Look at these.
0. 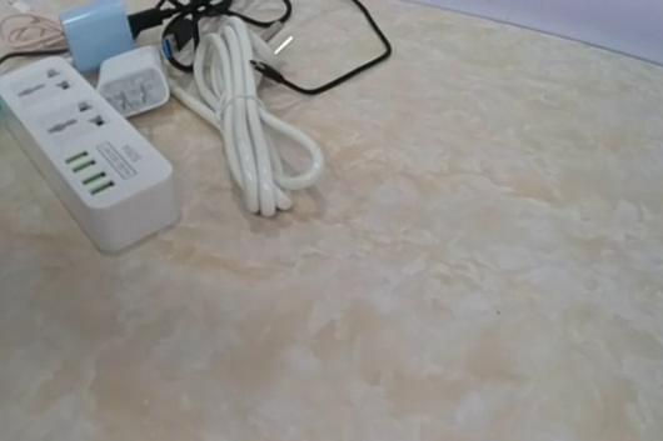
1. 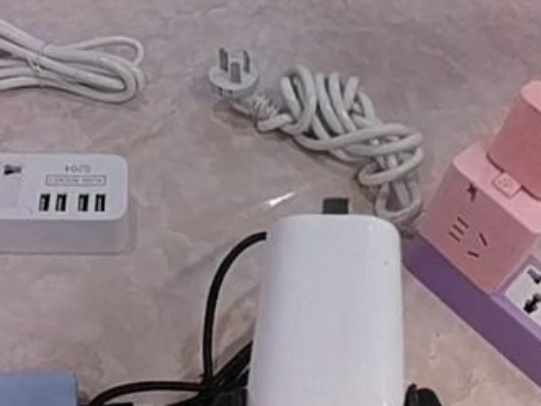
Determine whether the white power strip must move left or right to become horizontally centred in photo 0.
Right
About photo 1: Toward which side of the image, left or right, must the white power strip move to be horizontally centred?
Right
